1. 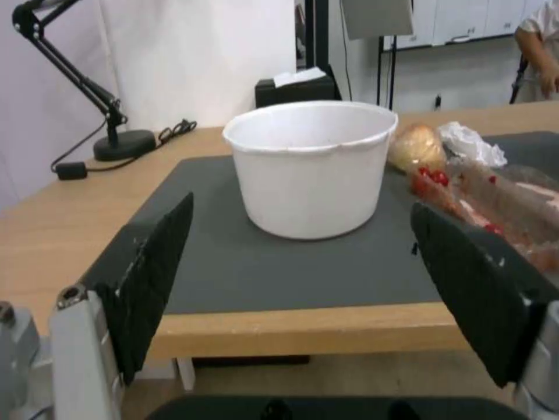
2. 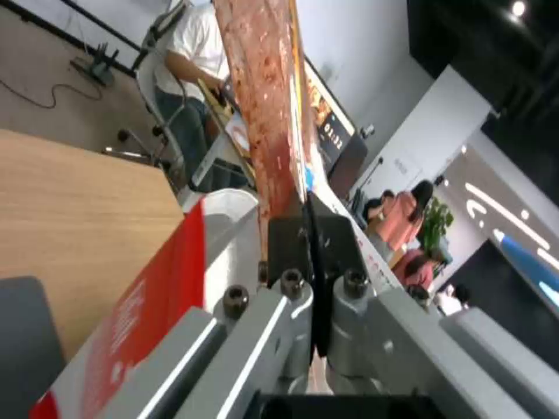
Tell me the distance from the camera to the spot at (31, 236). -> That's 0.413m.
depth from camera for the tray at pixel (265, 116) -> Around 0.135m.
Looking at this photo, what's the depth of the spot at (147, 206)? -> Somewhere near 0.645m.
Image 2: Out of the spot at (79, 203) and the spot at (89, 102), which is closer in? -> The spot at (79, 203), I think.
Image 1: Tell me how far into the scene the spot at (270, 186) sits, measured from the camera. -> The spot at (270, 186) sits about 0.335m away.
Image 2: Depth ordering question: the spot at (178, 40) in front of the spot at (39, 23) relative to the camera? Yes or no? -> Yes.
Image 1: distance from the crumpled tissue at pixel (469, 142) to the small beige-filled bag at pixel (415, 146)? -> Just about 0.146m.
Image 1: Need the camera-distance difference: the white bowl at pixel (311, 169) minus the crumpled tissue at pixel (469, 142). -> I'd say -0.217m.
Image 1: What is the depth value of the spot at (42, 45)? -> Somewhere near 0.640m.
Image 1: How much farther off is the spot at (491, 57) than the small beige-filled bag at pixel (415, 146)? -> Close to 2.401m.
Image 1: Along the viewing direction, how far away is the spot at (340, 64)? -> It's 2.911m away.
